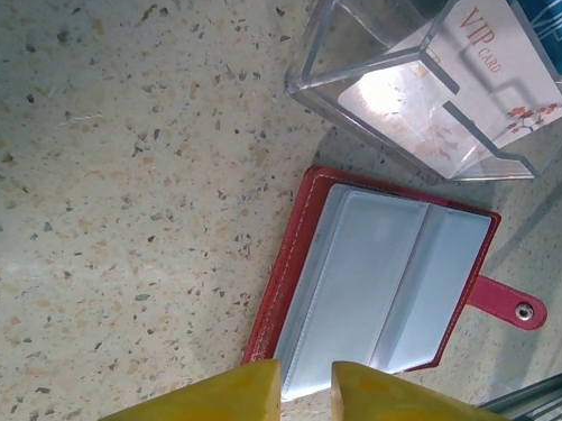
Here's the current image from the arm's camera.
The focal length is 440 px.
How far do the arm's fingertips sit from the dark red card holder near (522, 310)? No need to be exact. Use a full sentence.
Distance from the claw tips to the dark red card holder near (522, 310) is estimated at 9 inches.

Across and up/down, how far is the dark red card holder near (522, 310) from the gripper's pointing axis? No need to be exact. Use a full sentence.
To line the gripper up with the dark red card holder near (522, 310) in its own frame, it should move 5 inches right and 4 inches down.

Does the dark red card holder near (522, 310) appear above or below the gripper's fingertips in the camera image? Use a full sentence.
In the camera image, the dark red card holder near (522, 310) is above the gripper's fingertips.

